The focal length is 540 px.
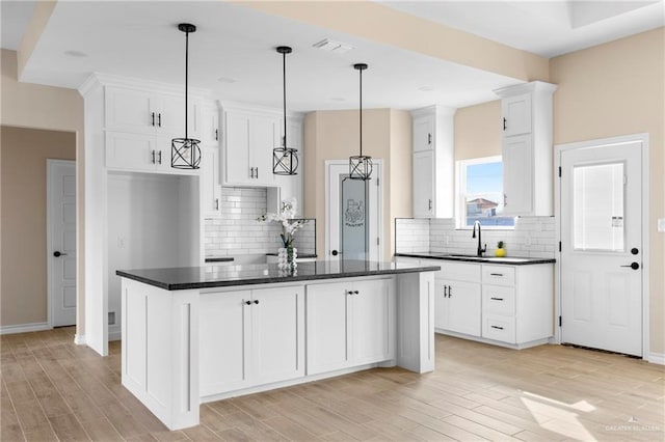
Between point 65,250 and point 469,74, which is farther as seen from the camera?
point 65,250

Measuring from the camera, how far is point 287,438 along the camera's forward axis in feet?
10.9

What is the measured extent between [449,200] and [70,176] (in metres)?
4.99

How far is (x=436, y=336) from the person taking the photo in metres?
6.36

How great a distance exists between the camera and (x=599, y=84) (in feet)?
18.1

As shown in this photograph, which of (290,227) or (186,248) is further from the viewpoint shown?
(186,248)

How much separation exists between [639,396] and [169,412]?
340 centimetres

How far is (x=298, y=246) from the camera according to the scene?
7594 mm

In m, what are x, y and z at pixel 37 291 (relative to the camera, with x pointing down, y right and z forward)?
(0.88, -3.71, 6.84)

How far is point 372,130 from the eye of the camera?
7.20m

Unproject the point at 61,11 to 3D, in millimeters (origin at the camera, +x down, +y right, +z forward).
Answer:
(-1504, -1944, 3898)

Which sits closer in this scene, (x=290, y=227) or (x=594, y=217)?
(x=290, y=227)

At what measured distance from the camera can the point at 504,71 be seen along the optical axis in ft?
18.4

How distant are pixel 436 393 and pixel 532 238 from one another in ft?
9.24

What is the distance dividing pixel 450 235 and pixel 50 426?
5.21 meters

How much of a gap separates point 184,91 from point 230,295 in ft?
9.80

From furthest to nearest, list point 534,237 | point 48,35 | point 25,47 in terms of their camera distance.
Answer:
point 534,237 > point 25,47 > point 48,35

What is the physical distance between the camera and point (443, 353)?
5508 mm

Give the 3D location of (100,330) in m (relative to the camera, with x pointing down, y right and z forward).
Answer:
(1.12, -2.37, 5.54)

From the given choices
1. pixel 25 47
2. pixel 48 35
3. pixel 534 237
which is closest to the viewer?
pixel 48 35

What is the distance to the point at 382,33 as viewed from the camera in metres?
4.63

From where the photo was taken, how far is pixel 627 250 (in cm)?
527

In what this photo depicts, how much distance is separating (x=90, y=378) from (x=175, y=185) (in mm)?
2700
